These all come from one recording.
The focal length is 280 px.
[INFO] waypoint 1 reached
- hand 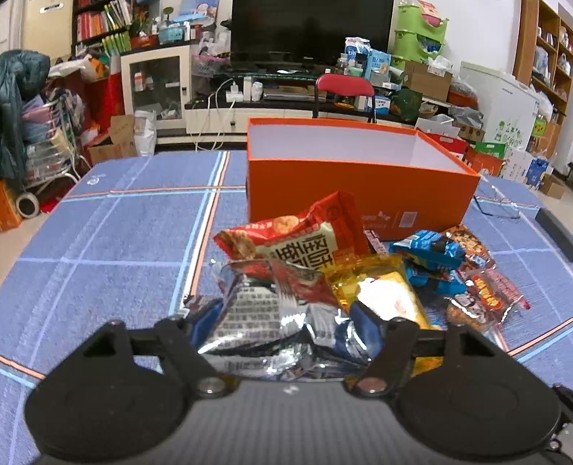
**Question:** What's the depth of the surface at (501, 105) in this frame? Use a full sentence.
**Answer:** The camera sees the surface at (501, 105) at a depth of 131.1 centimeters.

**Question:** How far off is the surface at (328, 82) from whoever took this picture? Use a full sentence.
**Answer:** The depth at the surface at (328, 82) is 119.9 centimeters.

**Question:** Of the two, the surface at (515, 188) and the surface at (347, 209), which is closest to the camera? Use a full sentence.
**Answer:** Of the surface at (515, 188) and the surface at (347, 209), the camera is closer to the surface at (347, 209).

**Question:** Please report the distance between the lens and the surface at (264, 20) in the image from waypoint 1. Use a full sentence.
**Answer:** Relative to the camera, the surface at (264, 20) in the image from waypoint 1 sits at a depth of 134.2 centimeters.

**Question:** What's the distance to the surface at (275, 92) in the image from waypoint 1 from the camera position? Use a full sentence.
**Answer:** The camera is separated from the surface at (275, 92) in the image from waypoint 1 by 145.7 centimeters.

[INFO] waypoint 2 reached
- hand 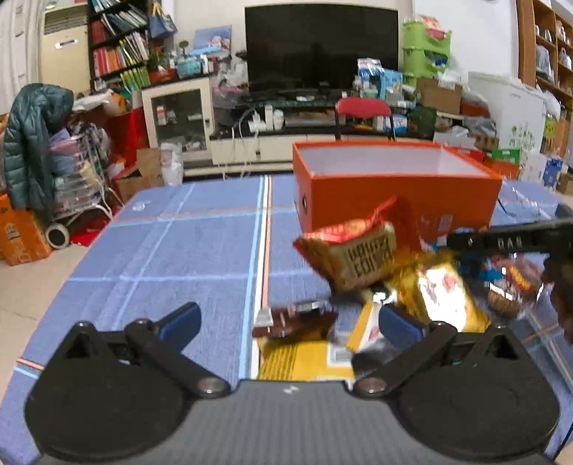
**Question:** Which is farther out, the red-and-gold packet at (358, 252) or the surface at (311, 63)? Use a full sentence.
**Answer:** In terms of distance to the camera, between the red-and-gold packet at (358, 252) and the surface at (311, 63) the larger belongs to the surface at (311, 63).

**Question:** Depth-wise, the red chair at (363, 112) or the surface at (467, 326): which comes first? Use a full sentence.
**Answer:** Between the red chair at (363, 112) and the surface at (467, 326), the one that comes first in depth is the surface at (467, 326).

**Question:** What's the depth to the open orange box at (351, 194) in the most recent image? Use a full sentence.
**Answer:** The z-distance from the camera to the open orange box at (351, 194) in the most recent image is 29.3 centimeters.

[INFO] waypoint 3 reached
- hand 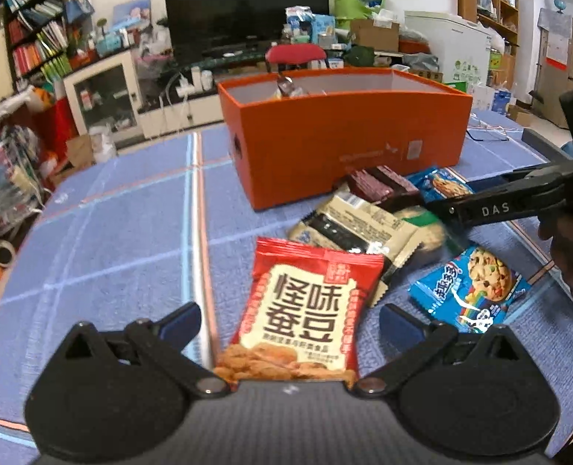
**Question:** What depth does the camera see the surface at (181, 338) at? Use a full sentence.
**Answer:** In camera coordinates, the surface at (181, 338) has a depth of 11.3 centimeters.

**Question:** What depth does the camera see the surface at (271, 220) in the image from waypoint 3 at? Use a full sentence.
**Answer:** The surface at (271, 220) in the image from waypoint 3 sits 25.7 centimeters from the camera.

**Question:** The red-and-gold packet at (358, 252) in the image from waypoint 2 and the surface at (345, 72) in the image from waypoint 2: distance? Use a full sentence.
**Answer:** In the real scene, the red-and-gold packet at (358, 252) in the image from waypoint 2 and the surface at (345, 72) in the image from waypoint 2 are separated by 175.6 centimeters, point to point.

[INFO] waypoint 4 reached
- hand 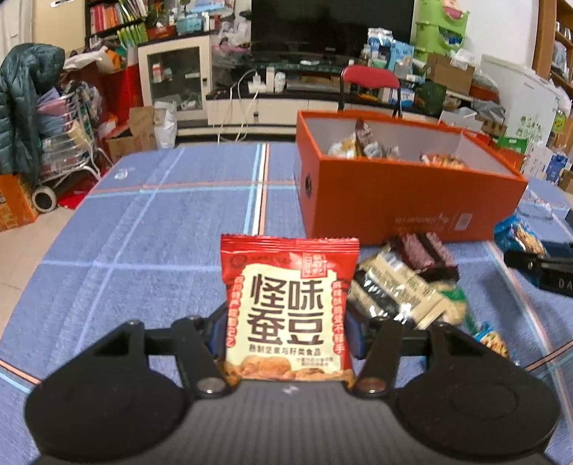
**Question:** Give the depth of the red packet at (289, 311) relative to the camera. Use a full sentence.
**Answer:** Looking through the camera, the red packet at (289, 311) is about 13.2 centimeters away.

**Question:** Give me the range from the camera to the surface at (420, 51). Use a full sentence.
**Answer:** Judging by eye, the surface at (420, 51) is 143.1 centimeters from the camera.

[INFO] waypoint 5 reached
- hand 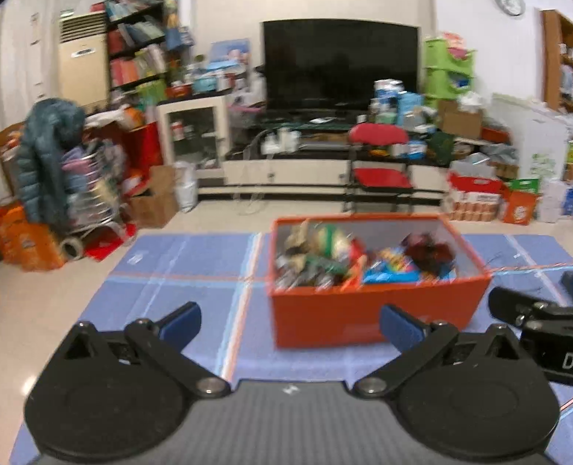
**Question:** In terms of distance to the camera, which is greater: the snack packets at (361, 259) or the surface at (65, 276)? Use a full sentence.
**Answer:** Of the snack packets at (361, 259) and the surface at (65, 276), the one farther from the camera is the surface at (65, 276).

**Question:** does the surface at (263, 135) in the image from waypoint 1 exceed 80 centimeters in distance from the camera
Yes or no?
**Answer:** No.

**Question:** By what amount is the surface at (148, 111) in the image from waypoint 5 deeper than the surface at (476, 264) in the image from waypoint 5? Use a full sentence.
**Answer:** Compared with the surface at (476, 264) in the image from waypoint 5, the surface at (148, 111) in the image from waypoint 5 is farther from the lens by 120.2 centimeters.

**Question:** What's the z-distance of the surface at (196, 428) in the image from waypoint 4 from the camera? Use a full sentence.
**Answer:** Relative to the camera, the surface at (196, 428) in the image from waypoint 4 sits at a depth of 4.5 centimeters.

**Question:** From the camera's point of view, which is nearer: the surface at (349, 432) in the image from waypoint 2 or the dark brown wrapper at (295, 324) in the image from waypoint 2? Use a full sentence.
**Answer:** Comparing the surface at (349, 432) in the image from waypoint 2 with the dark brown wrapper at (295, 324) in the image from waypoint 2, the nearer to the camera is the surface at (349, 432) in the image from waypoint 2.

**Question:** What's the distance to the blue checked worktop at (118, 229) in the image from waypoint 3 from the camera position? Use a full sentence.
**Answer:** The depth at the blue checked worktop at (118, 229) in the image from waypoint 3 is 26.6 centimeters.

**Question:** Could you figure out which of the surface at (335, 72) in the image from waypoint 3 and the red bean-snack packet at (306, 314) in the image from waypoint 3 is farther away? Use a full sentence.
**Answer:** For the surface at (335, 72) in the image from waypoint 3 versus the red bean-snack packet at (306, 314) in the image from waypoint 3, the deeper object is the surface at (335, 72) in the image from waypoint 3.

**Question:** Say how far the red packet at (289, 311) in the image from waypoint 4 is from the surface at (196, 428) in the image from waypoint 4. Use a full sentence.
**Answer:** The distance from the red packet at (289, 311) in the image from waypoint 4 to the surface at (196, 428) in the image from waypoint 4 is 8.9 centimeters.

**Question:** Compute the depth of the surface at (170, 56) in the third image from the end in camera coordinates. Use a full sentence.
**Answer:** The range from the camera to the surface at (170, 56) in the third image from the end is 128.3 centimeters.

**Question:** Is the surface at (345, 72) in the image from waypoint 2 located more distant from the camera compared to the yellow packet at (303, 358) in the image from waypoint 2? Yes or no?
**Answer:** Yes.

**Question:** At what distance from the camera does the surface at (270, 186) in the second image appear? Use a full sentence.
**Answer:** The z-distance from the camera to the surface at (270, 186) in the second image is 53.6 centimeters.

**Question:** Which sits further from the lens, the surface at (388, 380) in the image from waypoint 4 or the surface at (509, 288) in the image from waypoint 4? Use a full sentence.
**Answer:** Of the surface at (509, 288) in the image from waypoint 4 and the surface at (388, 380) in the image from waypoint 4, the more distant from the viewpoint is the surface at (509, 288) in the image from waypoint 4.

